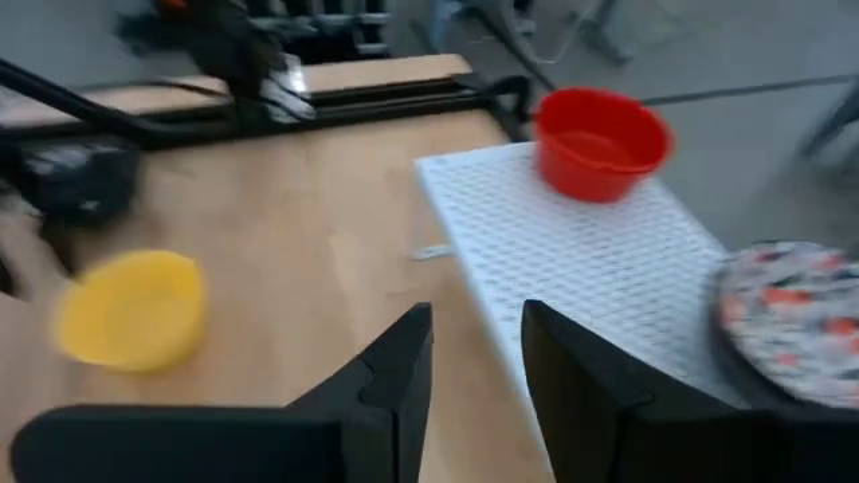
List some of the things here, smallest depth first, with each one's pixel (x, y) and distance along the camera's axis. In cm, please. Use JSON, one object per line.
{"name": "round patterned cushion", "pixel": [789, 310], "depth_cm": 26.6}
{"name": "white perforated board", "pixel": [635, 270], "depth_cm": 34.5}
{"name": "yellow bowl", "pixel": [138, 310], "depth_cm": 42.5}
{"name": "red plastic bowl", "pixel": [593, 145], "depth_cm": 43.3}

